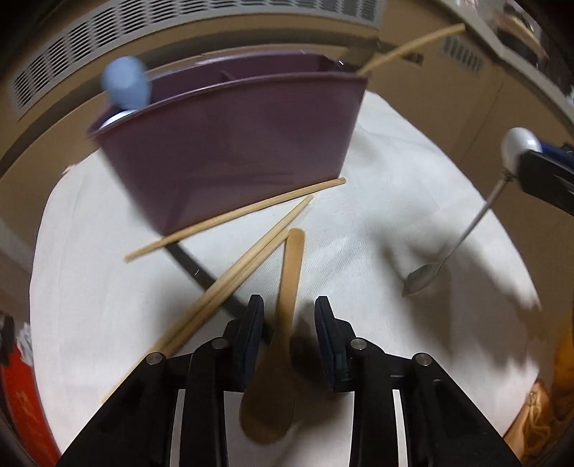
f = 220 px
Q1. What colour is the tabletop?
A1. White

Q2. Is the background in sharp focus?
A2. No, the background looks soft and blurry.

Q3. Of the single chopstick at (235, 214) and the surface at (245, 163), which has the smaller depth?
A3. surface at (245, 163)

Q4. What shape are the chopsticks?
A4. They are long, thin and straight.

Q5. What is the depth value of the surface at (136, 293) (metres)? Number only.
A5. 0.128

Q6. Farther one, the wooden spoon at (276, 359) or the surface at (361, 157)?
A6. surface at (361, 157)

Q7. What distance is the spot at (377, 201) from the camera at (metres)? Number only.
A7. 0.183

